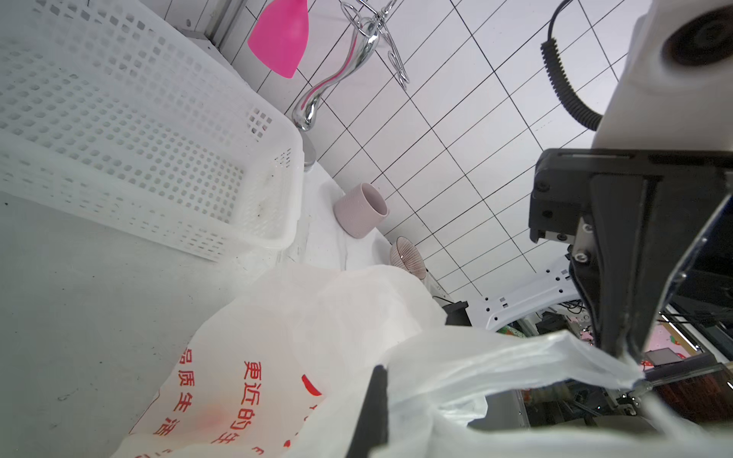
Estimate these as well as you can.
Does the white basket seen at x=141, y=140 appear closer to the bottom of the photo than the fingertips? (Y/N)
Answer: N
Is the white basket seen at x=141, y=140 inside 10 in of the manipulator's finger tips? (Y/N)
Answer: N
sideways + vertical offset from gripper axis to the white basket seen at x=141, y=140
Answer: 12.1 in to the left / 1.4 in up
